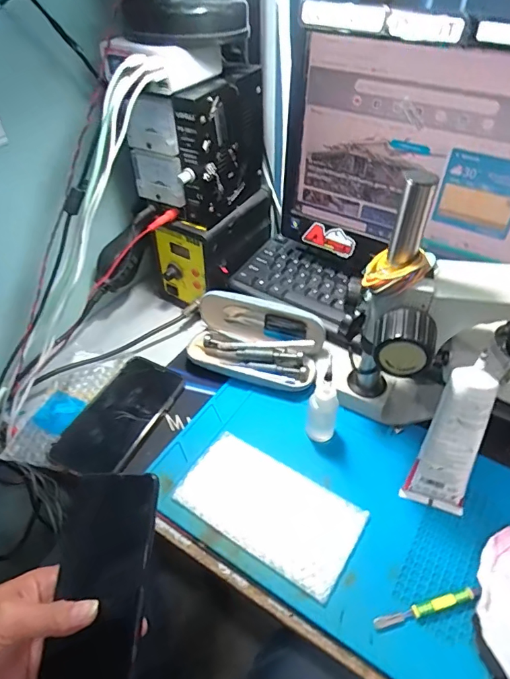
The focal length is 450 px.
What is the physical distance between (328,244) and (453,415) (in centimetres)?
27.2

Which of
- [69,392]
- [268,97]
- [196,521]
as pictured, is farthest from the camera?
[268,97]

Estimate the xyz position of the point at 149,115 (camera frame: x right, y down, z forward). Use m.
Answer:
(-0.106, -0.227, 0.451)

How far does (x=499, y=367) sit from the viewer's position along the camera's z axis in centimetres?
41.2

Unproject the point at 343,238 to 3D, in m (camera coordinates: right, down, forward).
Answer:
(0.109, -0.124, 0.551)

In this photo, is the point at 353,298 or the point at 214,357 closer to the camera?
the point at 353,298

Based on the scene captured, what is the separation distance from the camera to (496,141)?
413 millimetres

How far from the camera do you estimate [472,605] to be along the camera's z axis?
1.223 feet

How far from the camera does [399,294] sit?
38.6 cm

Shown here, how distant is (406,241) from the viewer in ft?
1.231

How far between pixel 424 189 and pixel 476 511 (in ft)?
0.994

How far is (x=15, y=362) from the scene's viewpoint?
18.69 inches

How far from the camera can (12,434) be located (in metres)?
0.487

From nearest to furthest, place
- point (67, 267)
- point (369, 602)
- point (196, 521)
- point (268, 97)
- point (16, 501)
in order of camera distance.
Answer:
point (369, 602)
point (196, 521)
point (67, 267)
point (16, 501)
point (268, 97)

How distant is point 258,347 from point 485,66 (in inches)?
13.92

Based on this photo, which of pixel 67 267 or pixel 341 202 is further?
pixel 341 202

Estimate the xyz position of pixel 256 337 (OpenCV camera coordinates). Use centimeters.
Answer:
(0.1, -0.2, 56.2)

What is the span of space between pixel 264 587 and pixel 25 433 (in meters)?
0.295

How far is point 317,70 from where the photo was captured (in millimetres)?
466

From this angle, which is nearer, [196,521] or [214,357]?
[196,521]

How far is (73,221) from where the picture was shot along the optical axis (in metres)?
0.445

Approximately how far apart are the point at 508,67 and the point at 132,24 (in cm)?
35.4

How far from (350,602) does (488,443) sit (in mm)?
225
